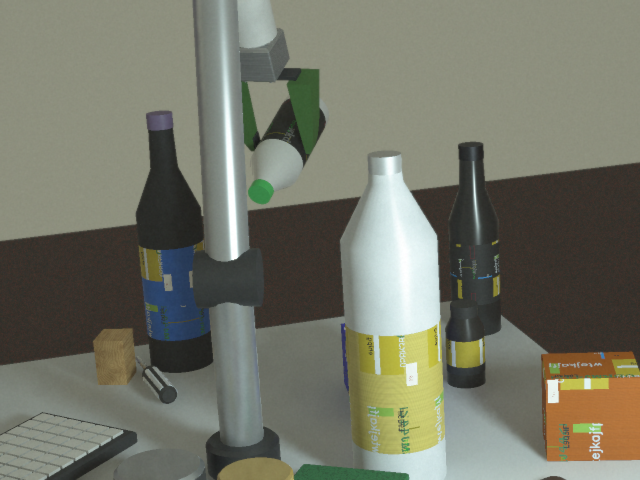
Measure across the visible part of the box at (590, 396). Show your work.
Physical size ≈ 10.4 cm
Opposite edges: (590, 353), (591, 460)
Apparent size = √((591 - 590)² + (460 - 353)²) = 107 px
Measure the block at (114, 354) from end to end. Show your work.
Physical size ≈ 6.4 cm
Opposite edges: (112, 329), (117, 384)
Apparent size = √((117 - 112)² + (384 - 329)²) = 55 px
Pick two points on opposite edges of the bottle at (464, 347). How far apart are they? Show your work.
Physical size ≈ 9.7 cm
Opposite edges: (463, 299), (466, 388)
Apparent size = √((466 - 463)² + (388 - 299)²) = 89 px
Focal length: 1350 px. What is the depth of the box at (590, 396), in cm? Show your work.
Distance from the camera = focal length · physical size / apparent size = 1350 · 10.4 / 107 = 131.2 cm
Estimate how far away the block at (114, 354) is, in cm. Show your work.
Distance from the camera = focal length · physical size / apparent size = 1350 · 6.4 / 55 = 157.1 cm
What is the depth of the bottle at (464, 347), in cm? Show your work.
Distance from the camera = focal length · physical size / apparent size = 1350 · 9.7 / 89 = 147.1 cm
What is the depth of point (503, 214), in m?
5.58
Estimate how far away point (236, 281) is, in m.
1.24
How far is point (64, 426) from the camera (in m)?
1.41
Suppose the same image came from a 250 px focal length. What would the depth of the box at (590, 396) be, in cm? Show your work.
Distance from the camera = focal length · physical size / apparent size = 250 · 10.4 / 107 = 24.3 cm
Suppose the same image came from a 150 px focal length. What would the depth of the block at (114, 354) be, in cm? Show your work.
Distance from the camera = focal length · physical size / apparent size = 150 · 6.4 / 55 = 17.5 cm
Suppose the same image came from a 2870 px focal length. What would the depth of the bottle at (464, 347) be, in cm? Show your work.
Distance from the camera = focal length · physical size / apparent size = 2870 · 9.7 / 89 = 312.8 cm
